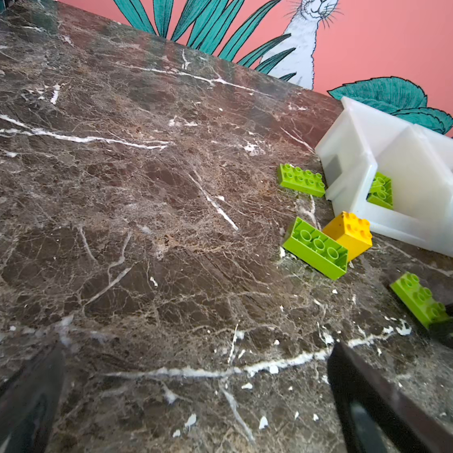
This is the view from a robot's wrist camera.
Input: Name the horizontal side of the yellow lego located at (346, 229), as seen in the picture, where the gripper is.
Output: left
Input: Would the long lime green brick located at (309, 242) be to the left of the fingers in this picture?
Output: no
